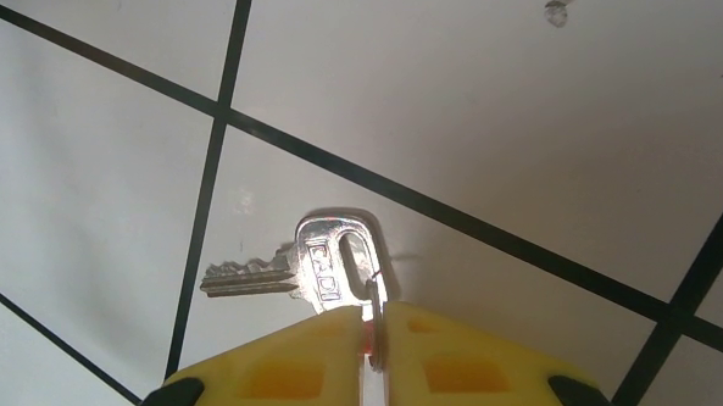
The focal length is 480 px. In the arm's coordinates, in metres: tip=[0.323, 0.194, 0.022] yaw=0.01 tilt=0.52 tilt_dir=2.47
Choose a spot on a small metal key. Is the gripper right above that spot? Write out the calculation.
Small metal key: at (329, 267)
Where the gripper would land: (395, 302)
Gap right in the picture ≈ -0.016 m
Gap up in the picture ≈ 0.006 m
Picture right, in the arm's axes = (cos(yaw), sin(yaw)) = (cos(0.01), sin(0.01)) = (1.000, 0.010)
Picture up, in the arm's axes = (-sin(yaw), cos(yaw)) = (-0.010, 1.000)
Move = gap right × picture right + gap up × picture up = -0.016 × (1.000, 0.010) + 0.006 × (-0.010, 1.000) = (-0.016, 0.006) m
Goal = tip + move = (0.323, 0.194) + (-0.016, 0.006) = (0.307, 0.200) m
Length of the move = √((-0.016)² + 0.006²) = 0.017 m
Lined up (within 0.02 m)? 0.017 < 0.02, so yes
